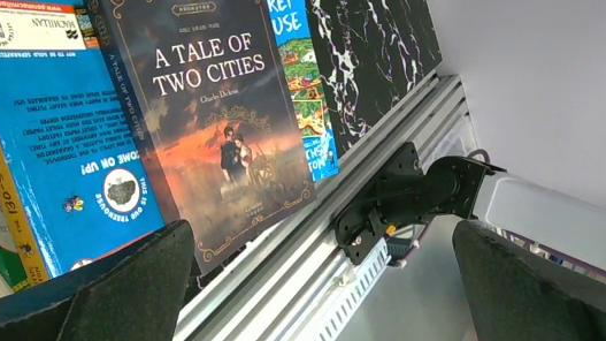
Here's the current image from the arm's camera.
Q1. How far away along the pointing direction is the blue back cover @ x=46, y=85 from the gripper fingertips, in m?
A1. 0.126m from the fingertips.

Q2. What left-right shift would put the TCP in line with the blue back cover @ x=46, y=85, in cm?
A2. About 16.9cm left, I think.

